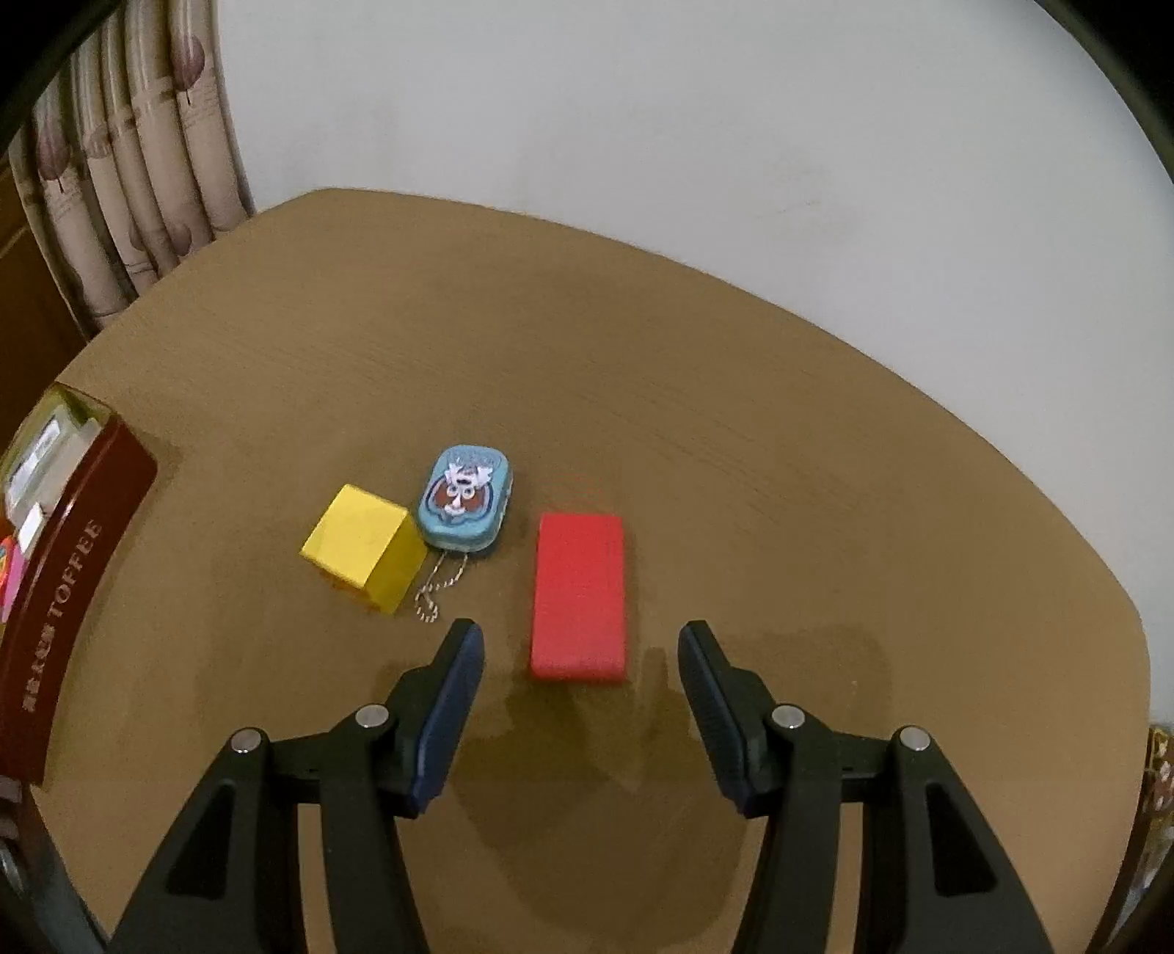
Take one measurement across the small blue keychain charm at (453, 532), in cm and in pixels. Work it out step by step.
Physical span ≈ 7.1 cm
Edges: (421, 619), (485, 447)
Span in pixels = √((485 - 421)² + (619 - 447)²) = 184 px
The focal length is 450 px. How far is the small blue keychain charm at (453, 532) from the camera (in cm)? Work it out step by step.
Distance = focal length × physical span / span in pixels = 450 × 7.1 / 184 = 17.4 cm
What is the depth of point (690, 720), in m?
0.145
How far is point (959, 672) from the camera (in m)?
0.153
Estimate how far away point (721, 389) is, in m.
0.236
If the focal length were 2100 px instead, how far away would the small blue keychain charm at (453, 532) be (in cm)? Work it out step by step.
Distance = focal length × physical span / span in pixels = 2100 × 7.1 / 184 = 81.0 cm
